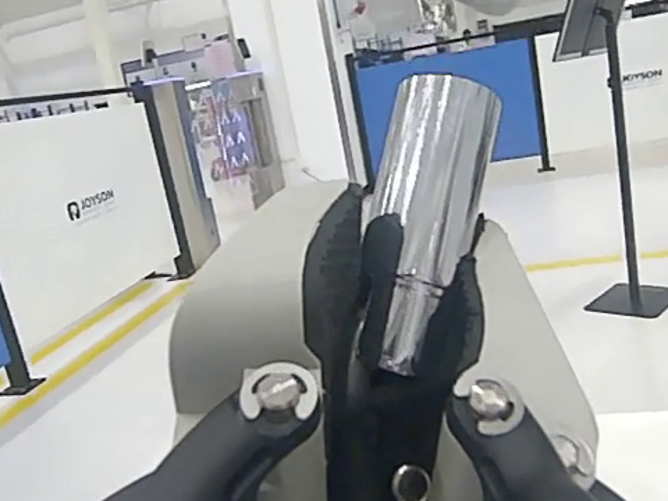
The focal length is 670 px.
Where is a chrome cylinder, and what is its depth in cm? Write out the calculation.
Position in the image: (444, 120)
Edges: (387, 369), (455, 76)
Apparent size = √((455 - 387)² + (369 - 76)²) = 301 px
Actual size ≈ 5.1 cm
Distance = focal length × actual size / apparent size = 670 × 5.1 / 301 = 11.4 cm
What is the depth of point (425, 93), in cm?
11.6
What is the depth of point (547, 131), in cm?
521.1
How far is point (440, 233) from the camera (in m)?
0.114
